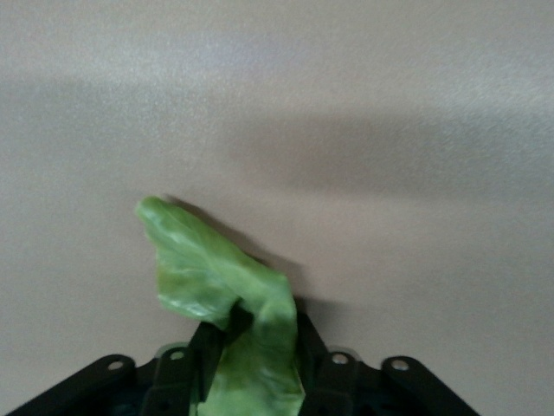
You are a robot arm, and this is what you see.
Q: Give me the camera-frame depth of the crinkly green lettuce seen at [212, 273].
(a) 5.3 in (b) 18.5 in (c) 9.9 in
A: a
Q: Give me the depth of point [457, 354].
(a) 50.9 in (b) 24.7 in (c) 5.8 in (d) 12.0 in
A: c
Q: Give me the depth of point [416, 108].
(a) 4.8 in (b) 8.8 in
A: a
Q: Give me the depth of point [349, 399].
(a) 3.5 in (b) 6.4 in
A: a
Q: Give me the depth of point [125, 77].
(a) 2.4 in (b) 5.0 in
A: b
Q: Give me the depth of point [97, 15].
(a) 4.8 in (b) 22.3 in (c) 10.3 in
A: a
